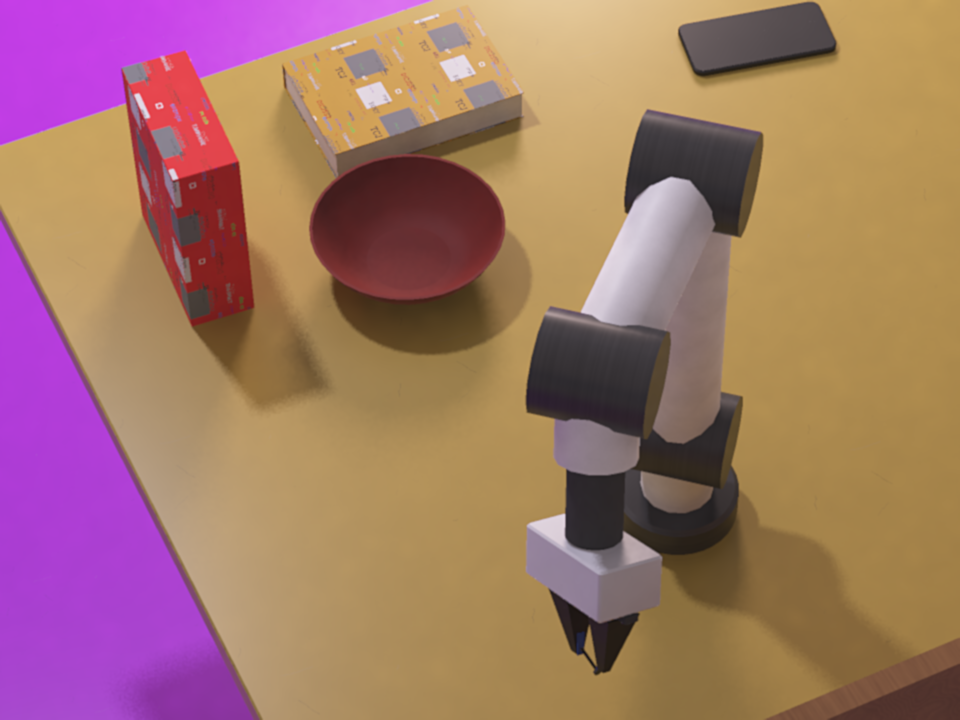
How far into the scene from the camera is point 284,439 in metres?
2.739

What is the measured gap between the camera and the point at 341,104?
2.965 m

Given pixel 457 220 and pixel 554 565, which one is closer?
pixel 554 565

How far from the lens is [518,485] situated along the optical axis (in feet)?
8.865

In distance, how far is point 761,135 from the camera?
2.318 metres

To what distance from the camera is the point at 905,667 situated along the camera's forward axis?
2.219 metres

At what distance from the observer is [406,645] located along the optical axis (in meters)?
2.592

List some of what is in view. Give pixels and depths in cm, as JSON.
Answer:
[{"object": "box", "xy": [189, 187], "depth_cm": 268.6}, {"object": "book", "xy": [403, 89], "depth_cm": 297.7}]

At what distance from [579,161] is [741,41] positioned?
232mm

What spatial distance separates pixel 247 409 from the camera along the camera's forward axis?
2762 millimetres

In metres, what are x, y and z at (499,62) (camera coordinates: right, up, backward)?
(0.020, 0.298, -3.000)

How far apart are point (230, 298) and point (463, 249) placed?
232mm

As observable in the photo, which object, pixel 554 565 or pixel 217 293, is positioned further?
pixel 217 293

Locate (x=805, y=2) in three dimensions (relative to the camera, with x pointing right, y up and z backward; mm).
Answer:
(336, 369, -3088)

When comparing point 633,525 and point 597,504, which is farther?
point 633,525

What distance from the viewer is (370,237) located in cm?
289.0

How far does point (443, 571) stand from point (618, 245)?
1.557ft

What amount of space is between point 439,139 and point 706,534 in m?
0.558
